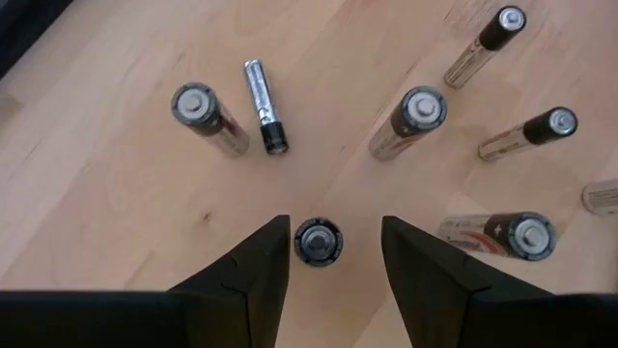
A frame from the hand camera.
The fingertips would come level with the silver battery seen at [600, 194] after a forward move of 22 mm.
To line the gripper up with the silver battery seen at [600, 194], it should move 110 mm right and 5 mm up.
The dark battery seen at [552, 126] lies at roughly 97 mm from the camera.
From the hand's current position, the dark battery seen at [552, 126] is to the right.
